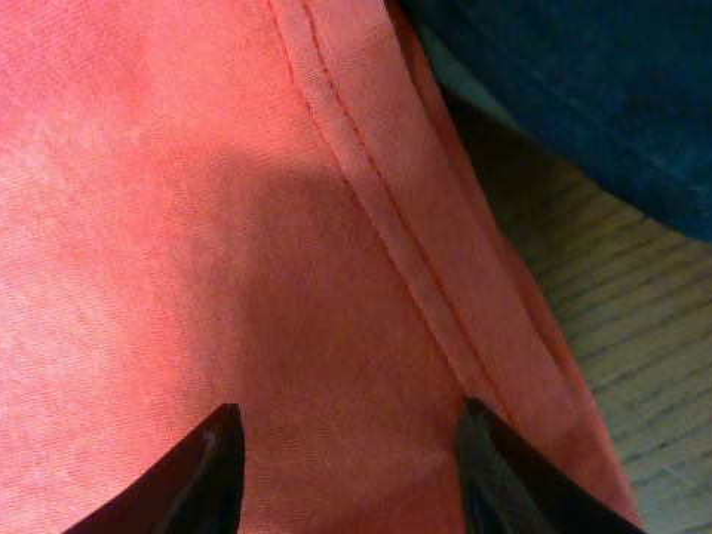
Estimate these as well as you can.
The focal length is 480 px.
The distance from the camera to the point at x=402, y=493 is 9.9 cm.
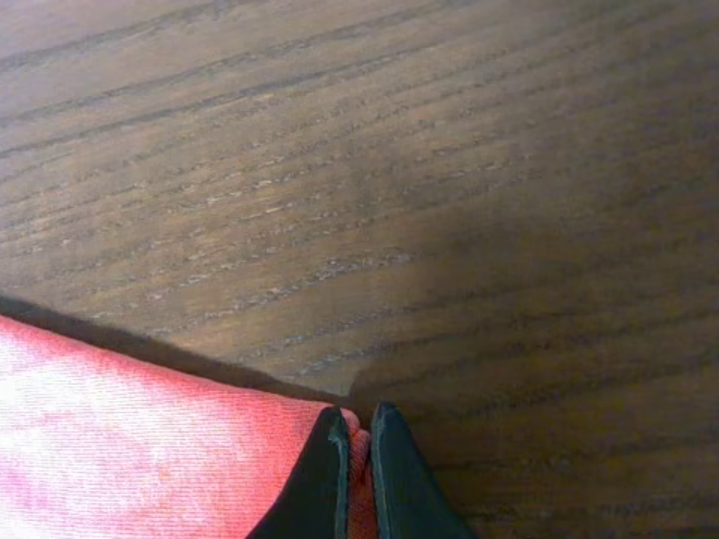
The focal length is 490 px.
The distance from the camera to the point at x=580, y=285 is 9.3 cm.
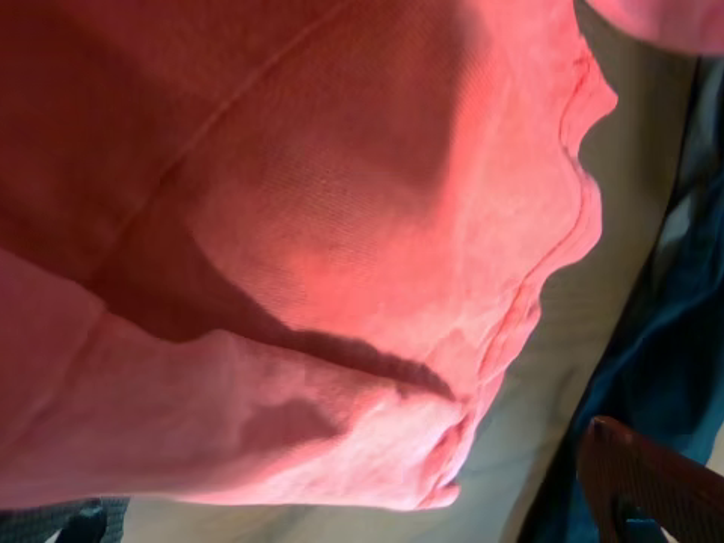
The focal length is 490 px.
The distance from the camera to the point at x=432, y=154 is 12.4 cm.
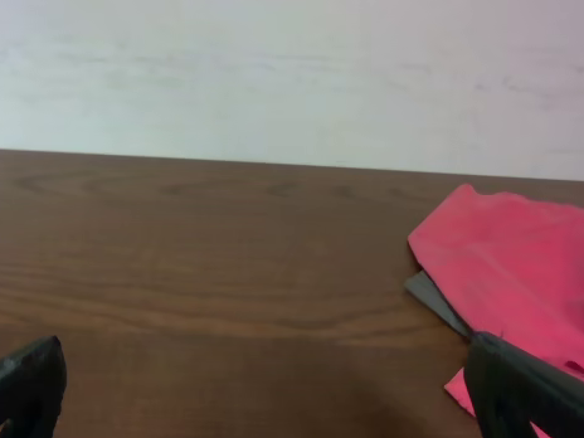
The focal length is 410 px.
The distance from the camera to the point at x=146, y=103 is 55.3 cm.
